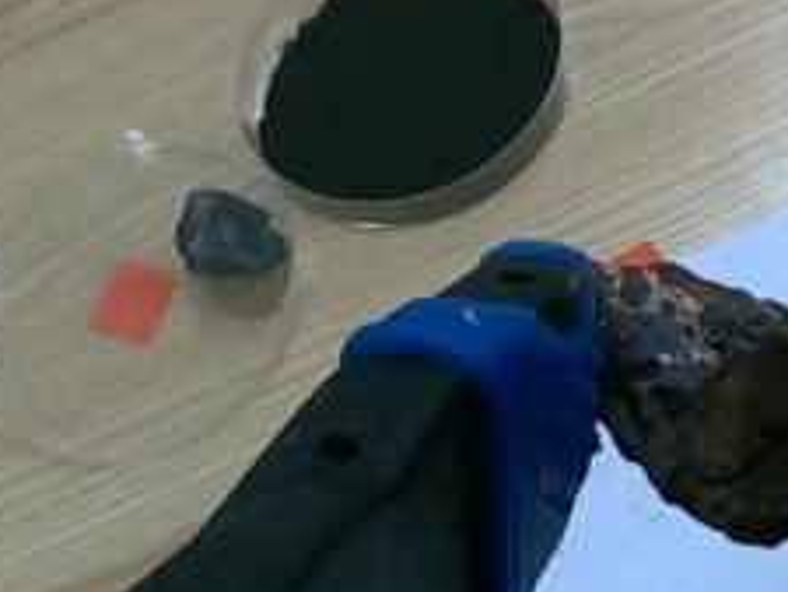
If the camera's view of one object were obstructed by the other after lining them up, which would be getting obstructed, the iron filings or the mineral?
the iron filings

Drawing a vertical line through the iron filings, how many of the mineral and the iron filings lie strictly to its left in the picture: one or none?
none

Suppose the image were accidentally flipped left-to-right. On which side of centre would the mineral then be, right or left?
left

